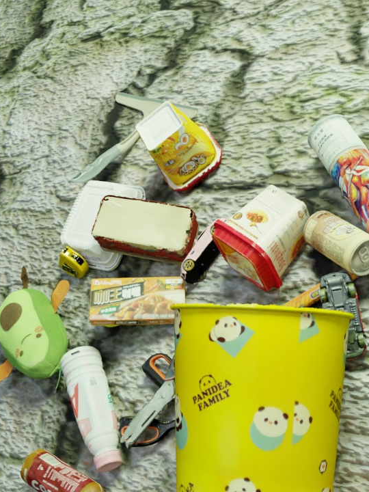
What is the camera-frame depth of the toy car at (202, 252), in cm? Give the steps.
Edge pixels: (213, 239), (185, 282)
Actual span across the line of sight ≈ 8.3 cm
Span in pixels = √((213 − 185)² + (282 − 239)²) = 51 px
Focal length ≈ 630 px
Depth = focal length × actual span ÷ span in pixels = 630 × 8.3 ÷ 51 = 102.5 cm
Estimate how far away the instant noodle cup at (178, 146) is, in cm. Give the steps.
Edge pixels: (154, 110), (203, 178)
Actual span across the line of sight ≈ 14.8 cm
Span in pixels = √((203 − 154)² + (178 − 110)²) = 84 px
Depth = focal length × actual span ÷ span in pixels = 630 × 14.8 ÷ 84 = 111.0 cm
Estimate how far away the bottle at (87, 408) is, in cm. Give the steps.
Edge pixels: (76, 347), (111, 470)
Actual span across the line of sight ≈ 20.4 cm
Span in pixels = √((111 − 76)² + (470 − 347)²) = 128 px
Depth = focal length × actual span ÷ span in pixels = 630 × 20.4 ÷ 128 = 100.4 cm
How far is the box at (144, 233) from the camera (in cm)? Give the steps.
Edge pixels: (94, 220), (195, 238)
Actual span across the line of sight ≈ 17.2 cm
Span in pixels = √((195 − 94)² + (238 − 220)²) = 103 px
Depth = focal length × actual span ÷ span in pixels = 630 × 17.2 ÷ 103 = 105.2 cm
